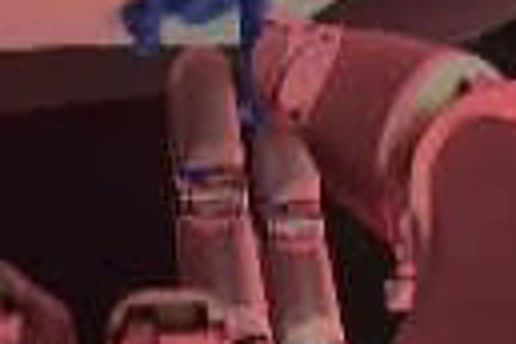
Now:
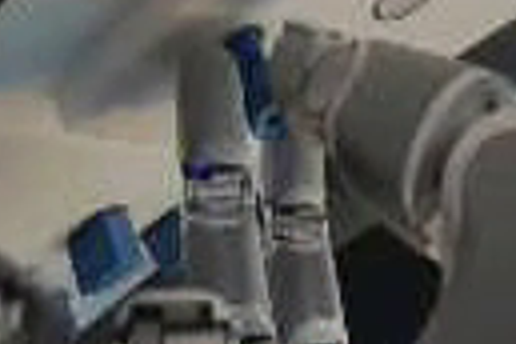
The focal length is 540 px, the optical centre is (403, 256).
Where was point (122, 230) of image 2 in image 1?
out of view
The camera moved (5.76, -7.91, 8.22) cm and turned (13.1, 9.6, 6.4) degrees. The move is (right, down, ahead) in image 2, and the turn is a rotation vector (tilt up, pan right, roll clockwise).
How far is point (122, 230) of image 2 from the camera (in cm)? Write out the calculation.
In image 1: out of view, so can't triangulate
Depth: about 16.6 cm
